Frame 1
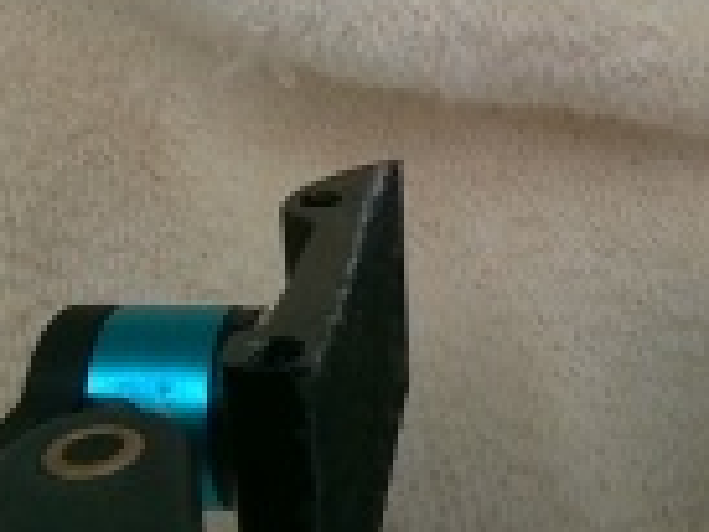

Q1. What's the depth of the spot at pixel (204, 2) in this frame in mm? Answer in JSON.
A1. {"result_mm": 142}

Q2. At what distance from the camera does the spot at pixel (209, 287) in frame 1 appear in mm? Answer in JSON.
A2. {"result_mm": 148}

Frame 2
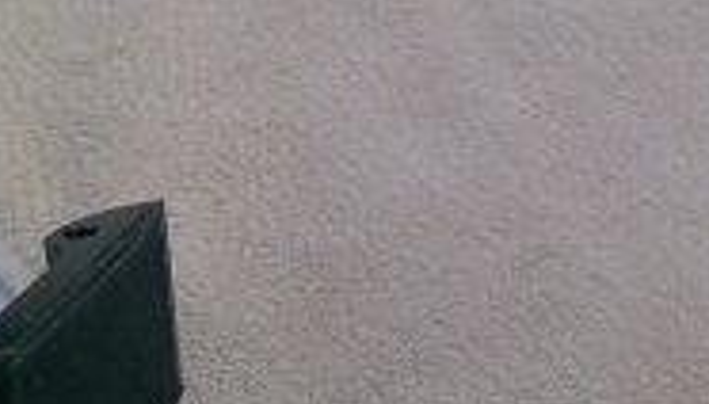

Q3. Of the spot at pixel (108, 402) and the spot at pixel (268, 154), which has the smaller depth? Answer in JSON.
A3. {"result": "spot at pixel (108, 402)"}

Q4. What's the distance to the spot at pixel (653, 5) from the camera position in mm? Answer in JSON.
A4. {"result_mm": 202}

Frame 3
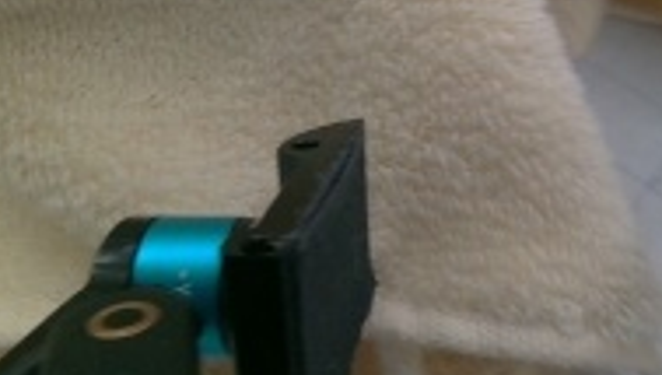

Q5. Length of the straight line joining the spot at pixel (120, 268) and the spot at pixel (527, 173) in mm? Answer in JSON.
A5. {"result_mm": 57}

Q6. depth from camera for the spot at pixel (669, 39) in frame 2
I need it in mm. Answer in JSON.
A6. {"result_mm": 195}

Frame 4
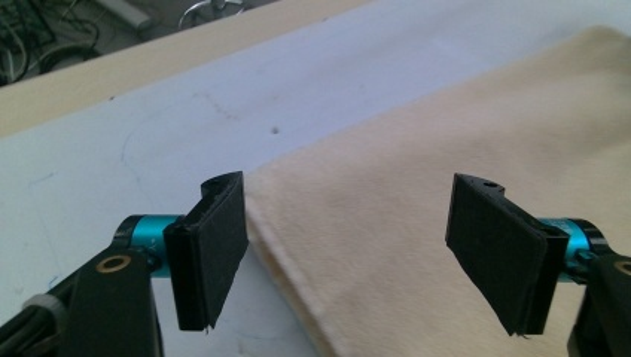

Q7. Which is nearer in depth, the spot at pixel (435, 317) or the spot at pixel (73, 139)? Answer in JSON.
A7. {"result": "spot at pixel (435, 317)"}

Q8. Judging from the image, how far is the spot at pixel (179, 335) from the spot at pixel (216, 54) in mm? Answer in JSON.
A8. {"result_mm": 219}

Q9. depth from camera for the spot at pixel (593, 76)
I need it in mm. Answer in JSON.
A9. {"result_mm": 272}

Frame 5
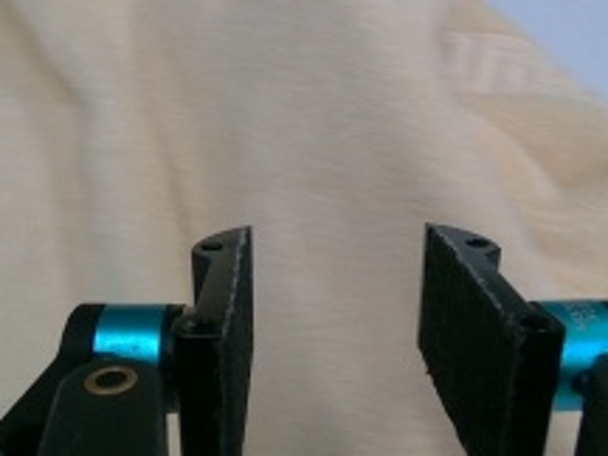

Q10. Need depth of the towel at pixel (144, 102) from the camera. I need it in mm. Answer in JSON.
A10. {"result_mm": 260}

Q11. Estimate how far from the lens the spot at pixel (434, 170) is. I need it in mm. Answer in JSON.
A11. {"result_mm": 251}

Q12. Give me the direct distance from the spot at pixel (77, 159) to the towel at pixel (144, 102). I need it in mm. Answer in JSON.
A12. {"result_mm": 40}

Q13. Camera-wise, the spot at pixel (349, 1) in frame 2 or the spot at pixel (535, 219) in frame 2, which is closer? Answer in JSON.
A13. {"result": "spot at pixel (535, 219) in frame 2"}

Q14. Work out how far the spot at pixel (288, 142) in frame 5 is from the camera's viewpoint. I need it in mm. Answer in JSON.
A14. {"result_mm": 253}

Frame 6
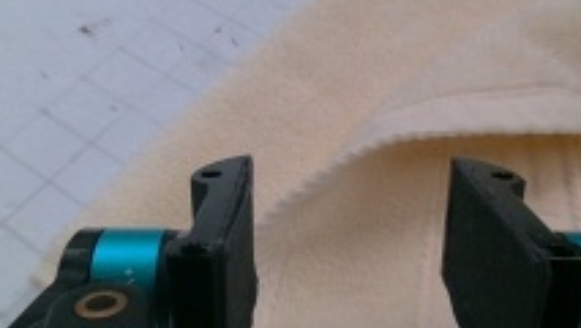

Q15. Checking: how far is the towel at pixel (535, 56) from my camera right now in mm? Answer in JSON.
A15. {"result_mm": 215}

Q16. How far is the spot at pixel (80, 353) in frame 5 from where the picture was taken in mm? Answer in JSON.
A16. {"result_mm": 76}

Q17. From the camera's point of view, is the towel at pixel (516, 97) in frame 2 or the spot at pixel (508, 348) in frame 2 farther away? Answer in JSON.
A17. {"result": "towel at pixel (516, 97) in frame 2"}

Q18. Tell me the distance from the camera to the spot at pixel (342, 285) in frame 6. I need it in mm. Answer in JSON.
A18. {"result_mm": 175}

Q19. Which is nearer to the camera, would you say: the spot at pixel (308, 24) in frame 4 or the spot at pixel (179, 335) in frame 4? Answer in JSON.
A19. {"result": "spot at pixel (179, 335) in frame 4"}

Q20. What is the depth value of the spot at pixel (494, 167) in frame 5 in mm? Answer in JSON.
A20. {"result_mm": 255}

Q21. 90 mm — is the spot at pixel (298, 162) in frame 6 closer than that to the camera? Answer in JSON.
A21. {"result": false}

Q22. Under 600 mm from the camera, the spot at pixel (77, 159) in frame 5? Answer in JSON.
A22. {"result": true}

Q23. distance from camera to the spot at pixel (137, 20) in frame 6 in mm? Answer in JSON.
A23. {"result_mm": 240}

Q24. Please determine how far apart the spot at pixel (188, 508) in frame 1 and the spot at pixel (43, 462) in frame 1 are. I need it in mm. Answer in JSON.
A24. {"result_mm": 11}

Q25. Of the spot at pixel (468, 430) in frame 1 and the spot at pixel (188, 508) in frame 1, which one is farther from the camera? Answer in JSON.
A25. {"result": "spot at pixel (468, 430) in frame 1"}

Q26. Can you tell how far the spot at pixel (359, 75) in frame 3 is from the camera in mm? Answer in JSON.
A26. {"result_mm": 122}

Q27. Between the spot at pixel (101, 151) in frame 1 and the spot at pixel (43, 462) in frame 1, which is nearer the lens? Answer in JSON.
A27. {"result": "spot at pixel (43, 462) in frame 1"}

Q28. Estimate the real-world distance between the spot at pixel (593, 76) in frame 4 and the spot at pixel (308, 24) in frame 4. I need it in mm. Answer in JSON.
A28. {"result_mm": 251}

